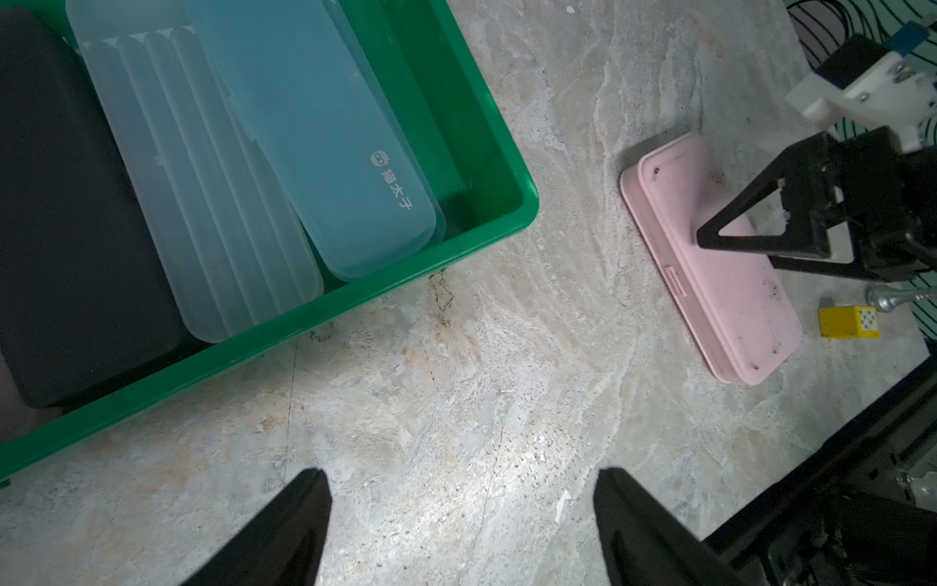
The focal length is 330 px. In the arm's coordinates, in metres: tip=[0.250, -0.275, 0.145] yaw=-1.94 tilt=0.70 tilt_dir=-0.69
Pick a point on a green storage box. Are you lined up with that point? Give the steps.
Green storage box: at (408, 33)
Spot straight below the gripper: (413, 411)
Error right in the image ≈ -0.013 m
Error up in the image ≈ 0.260 m
Image right, in the arm's axes = (cos(yaw), sin(yaw)) = (cos(-1.94), sin(-1.94)) = (-0.361, -0.933)
Image up, in the arm's axes = (-sin(yaw), cos(yaw)) = (0.933, -0.361)
Move = error right × image right + error up × image up = -0.013 × (-0.361, -0.933) + 0.260 × (0.933, -0.361) = (0.247, -0.082) m
Target = tip + move = (0.250, -0.275) + (0.247, -0.082) = (0.497, -0.357) m
Length of the move = √(0.247² + (-0.082)²) = 0.260 m
Lined up (within 0.02 m)? 0.260 ≥ 0.02, so no
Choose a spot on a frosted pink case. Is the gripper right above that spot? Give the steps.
Frosted pink case: at (727, 289)
Spot straight below the gripper: (413, 411)
Error right in the image ≈ 0.273 m
Error up in the image ≈ 0.090 m
Image right, in the arm's axes = (cos(yaw), sin(yaw)) = (cos(-1.94), sin(-1.94)) = (-0.361, -0.933)
Image up, in the arm's axes = (-sin(yaw), cos(yaw)) = (0.933, -0.361)
Move = error right × image right + error up × image up = 0.273 × (-0.361, -0.933) + 0.090 × (0.933, -0.361) = (-0.015, -0.287) m
Target = tip + move = (0.250, -0.275) + (-0.015, -0.287) = (0.235, -0.562) m
Length of the move = √((-0.015)² + (-0.287)²) = 0.287 m
Lined up (within 0.02 m)? 0.287 ≥ 0.02, so no
